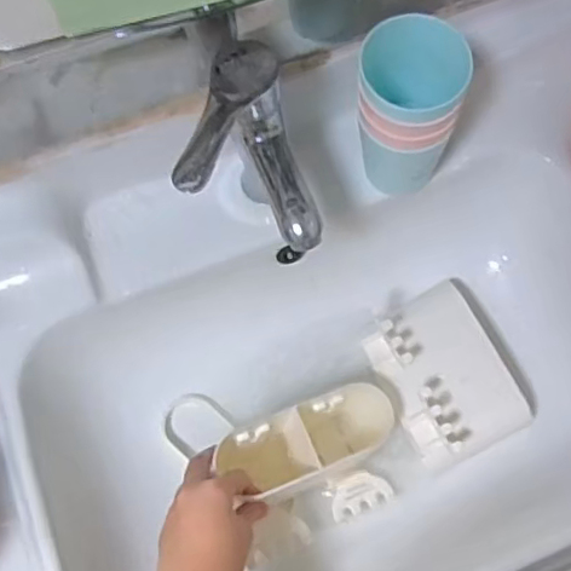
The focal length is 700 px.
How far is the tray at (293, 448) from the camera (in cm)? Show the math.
Edge pixels: (214, 472), (388, 395)
Actual size ≈ 16.9 cm
Apparent size = √((388 - 214)² + (472 - 395)²) = 190 px
Distance = focal length · actual size / apparent size = 700 · 16.9 / 190 = 62.3 cm
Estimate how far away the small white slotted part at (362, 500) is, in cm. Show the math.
Edge pixels: (332, 513), (391, 485)
Actual size ≈ 5.9 cm
Apparent size = √((391 - 332)² + (513 - 485)²) = 65 px
Distance = focal length · actual size / apparent size = 700 · 5.9 / 65 = 63.5 cm
